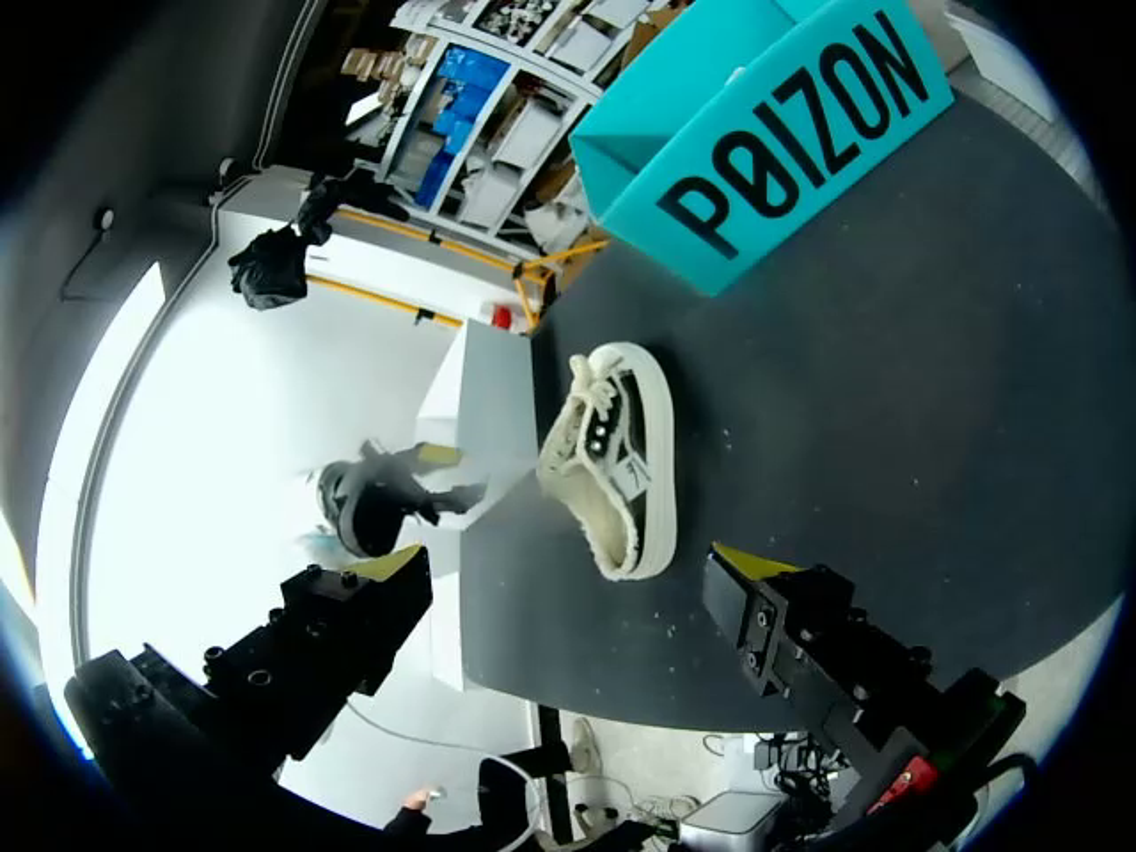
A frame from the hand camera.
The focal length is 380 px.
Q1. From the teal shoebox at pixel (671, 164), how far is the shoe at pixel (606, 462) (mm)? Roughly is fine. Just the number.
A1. 261

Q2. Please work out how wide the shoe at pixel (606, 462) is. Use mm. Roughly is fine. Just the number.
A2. 137

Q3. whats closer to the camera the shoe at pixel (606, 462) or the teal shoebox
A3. teal shoebox

